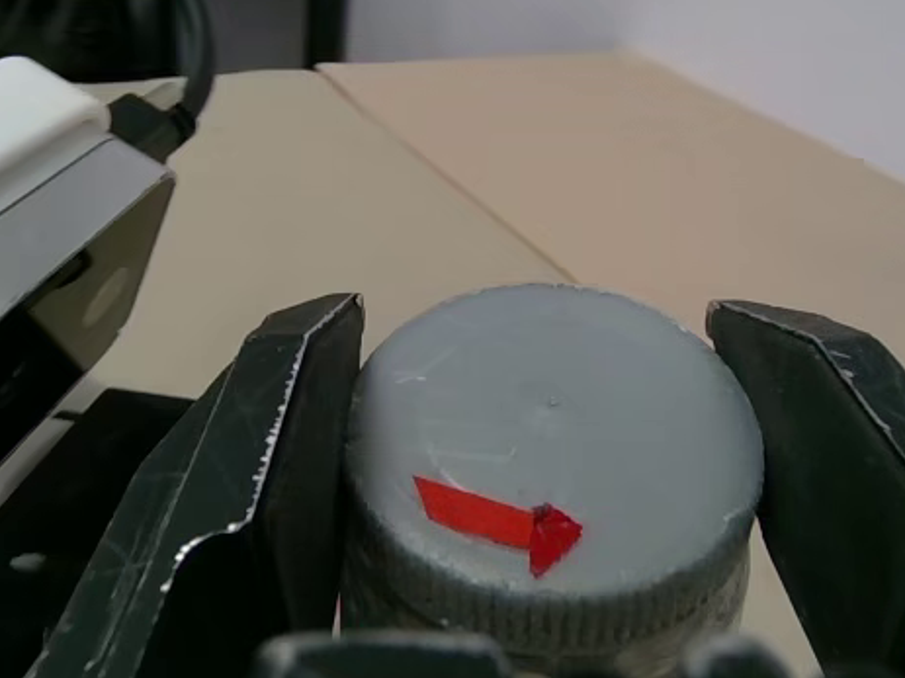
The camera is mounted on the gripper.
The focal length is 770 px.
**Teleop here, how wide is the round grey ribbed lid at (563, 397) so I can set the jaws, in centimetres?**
Approximately 4.2 centimetres.

